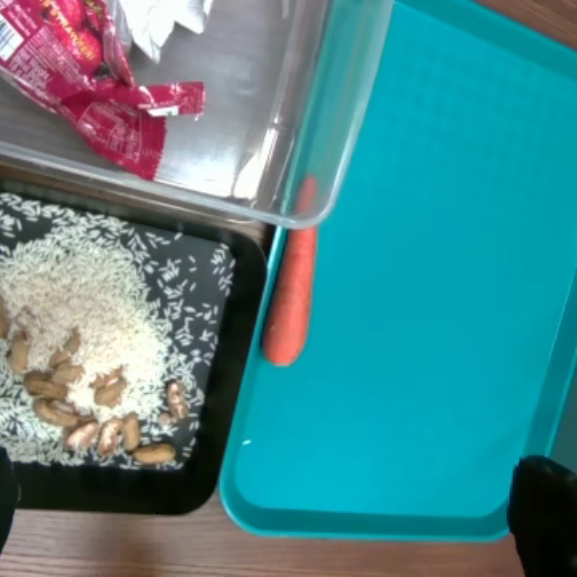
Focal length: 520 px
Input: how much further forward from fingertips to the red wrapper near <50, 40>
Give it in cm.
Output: Something like 22.6cm.
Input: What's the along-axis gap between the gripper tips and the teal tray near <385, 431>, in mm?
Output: Estimated 256mm.
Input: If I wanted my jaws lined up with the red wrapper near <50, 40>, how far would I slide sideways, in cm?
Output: About 11.1cm left, I think.
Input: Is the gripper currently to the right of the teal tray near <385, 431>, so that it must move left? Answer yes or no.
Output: no
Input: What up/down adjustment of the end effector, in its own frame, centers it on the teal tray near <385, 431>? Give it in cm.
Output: For the arm to point straight at the teal tray near <385, 431>, its up/down shift in the gripper's frame is 21.5cm down.
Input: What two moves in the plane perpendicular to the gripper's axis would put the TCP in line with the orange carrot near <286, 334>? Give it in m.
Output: To center the orange carrot near <286, 334> on the tool axis, the gripper moves 0.015m right and 0.110m down.
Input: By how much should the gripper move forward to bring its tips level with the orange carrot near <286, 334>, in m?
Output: Approximately 0.232m.
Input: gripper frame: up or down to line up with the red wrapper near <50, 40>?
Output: In the gripper's frame, the vertical direction toward the red wrapper near <50, 40> is up.
